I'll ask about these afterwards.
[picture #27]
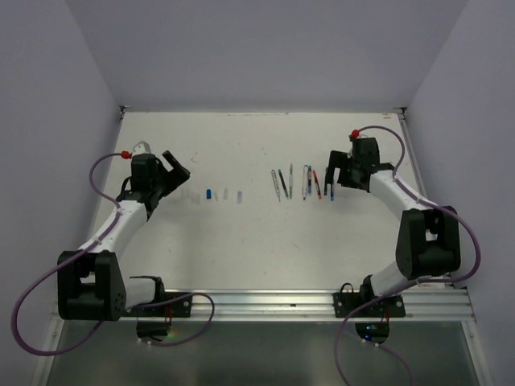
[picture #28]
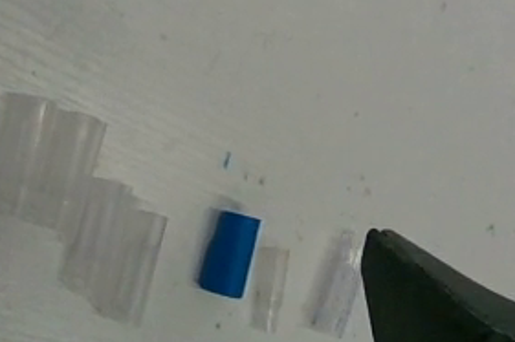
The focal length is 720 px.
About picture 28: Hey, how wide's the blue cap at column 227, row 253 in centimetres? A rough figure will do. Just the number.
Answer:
2
